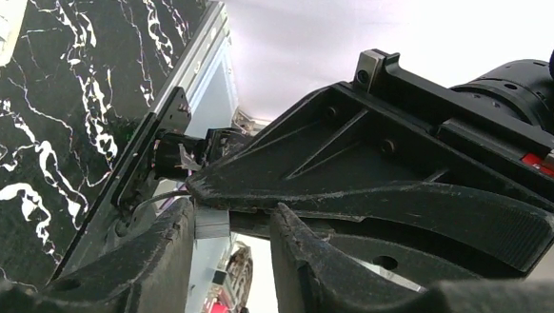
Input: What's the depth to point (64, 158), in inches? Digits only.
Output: 14.5
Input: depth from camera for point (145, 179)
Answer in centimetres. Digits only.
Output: 51.6
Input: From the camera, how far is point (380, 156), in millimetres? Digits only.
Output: 174
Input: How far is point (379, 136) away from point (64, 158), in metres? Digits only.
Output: 0.311
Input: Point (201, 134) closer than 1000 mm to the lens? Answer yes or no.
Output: Yes.
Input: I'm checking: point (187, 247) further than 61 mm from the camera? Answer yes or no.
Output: Yes.
